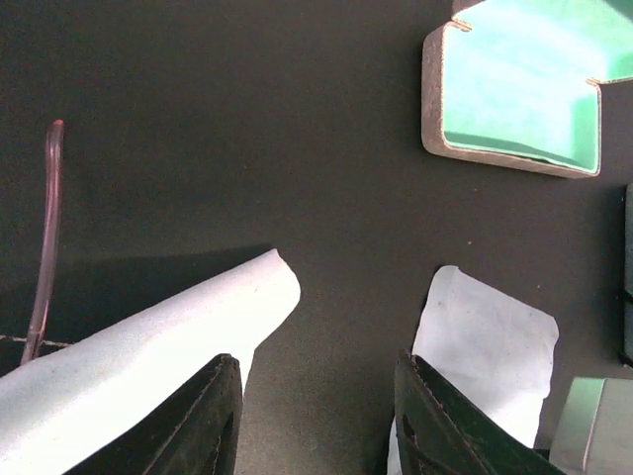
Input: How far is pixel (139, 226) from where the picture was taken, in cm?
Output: 14.2
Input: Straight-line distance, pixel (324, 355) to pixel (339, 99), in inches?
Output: 4.8
